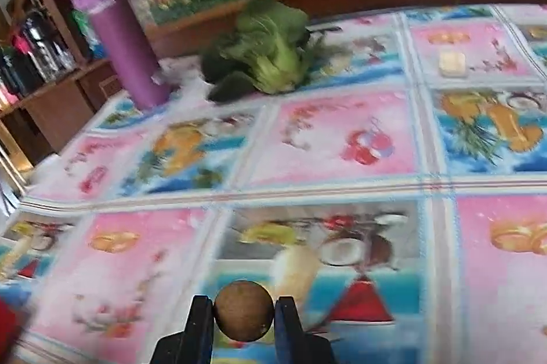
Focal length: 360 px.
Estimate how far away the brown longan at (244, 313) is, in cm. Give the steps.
True size ≈ 2.1 cm
Edge pixels: (244, 280), (244, 342)
Apparent size = 342 - 280 = 62 px
Distance from the camera = focal length * true size / apparent size = 360 * 2.1 / 62 = 12.2 cm
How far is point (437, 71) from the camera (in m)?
0.297
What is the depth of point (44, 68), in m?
1.468
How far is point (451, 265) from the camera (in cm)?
15.7
